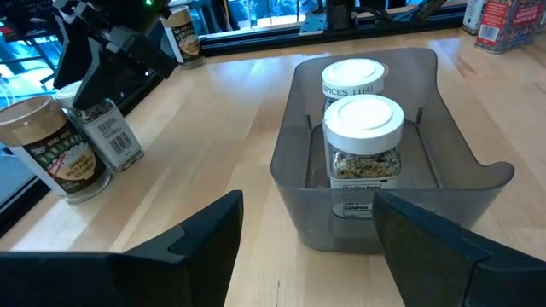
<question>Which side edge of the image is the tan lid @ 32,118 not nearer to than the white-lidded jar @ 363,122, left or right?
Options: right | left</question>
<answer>right</answer>
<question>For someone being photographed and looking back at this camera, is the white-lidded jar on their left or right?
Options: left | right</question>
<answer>left</answer>
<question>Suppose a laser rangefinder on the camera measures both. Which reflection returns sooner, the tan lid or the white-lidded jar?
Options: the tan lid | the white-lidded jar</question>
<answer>the white-lidded jar</answer>
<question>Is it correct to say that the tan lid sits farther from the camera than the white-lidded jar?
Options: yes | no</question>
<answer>yes</answer>
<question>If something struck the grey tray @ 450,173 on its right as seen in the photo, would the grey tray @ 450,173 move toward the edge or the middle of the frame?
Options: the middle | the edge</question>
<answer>the middle</answer>
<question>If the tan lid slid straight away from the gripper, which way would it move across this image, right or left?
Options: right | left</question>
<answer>left</answer>
